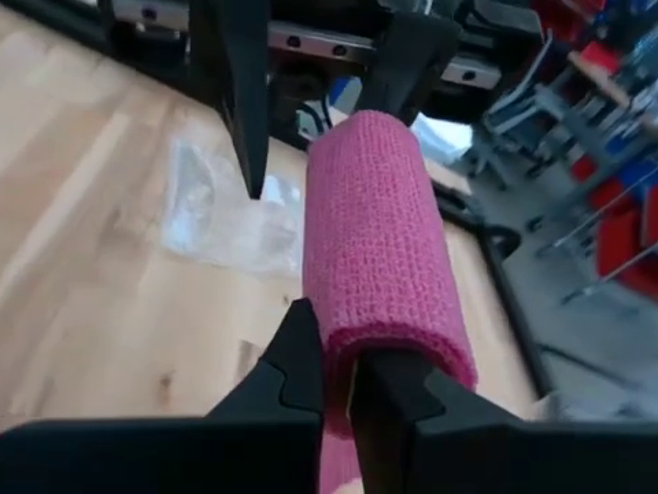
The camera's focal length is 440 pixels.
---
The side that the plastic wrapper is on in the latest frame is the left.
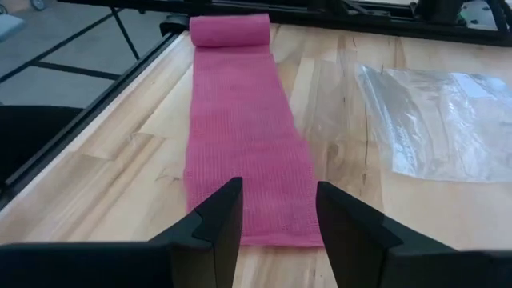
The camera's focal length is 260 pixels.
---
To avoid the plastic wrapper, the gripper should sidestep left.
